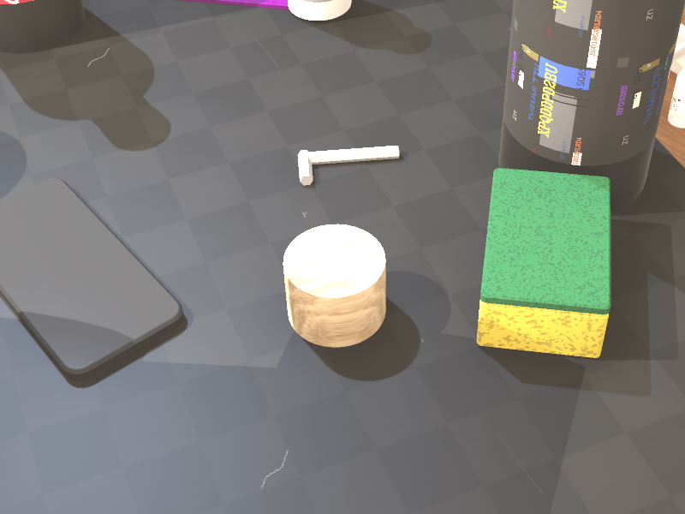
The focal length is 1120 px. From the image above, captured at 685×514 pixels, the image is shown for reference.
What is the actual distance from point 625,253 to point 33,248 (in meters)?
0.332

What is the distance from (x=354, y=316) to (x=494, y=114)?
210 millimetres

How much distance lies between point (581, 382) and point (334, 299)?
5.18 inches

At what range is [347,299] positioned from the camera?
55.8 cm

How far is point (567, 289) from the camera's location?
0.553m

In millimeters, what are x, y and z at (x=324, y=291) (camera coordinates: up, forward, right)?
(-17, 559, -9)

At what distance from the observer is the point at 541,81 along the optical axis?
59.1 centimetres

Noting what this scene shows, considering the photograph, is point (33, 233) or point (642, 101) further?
point (33, 233)

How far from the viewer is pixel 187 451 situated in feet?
1.775

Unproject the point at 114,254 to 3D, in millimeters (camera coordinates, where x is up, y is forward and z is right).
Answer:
(1, 624, -127)

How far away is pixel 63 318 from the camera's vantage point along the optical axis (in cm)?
59.2

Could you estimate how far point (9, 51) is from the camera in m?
0.776

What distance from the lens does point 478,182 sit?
2.198ft

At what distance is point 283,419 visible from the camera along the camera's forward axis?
552 mm

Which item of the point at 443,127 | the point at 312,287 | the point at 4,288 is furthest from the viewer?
the point at 443,127

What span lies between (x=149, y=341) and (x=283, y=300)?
0.248 ft

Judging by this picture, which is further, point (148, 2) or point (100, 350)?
point (148, 2)
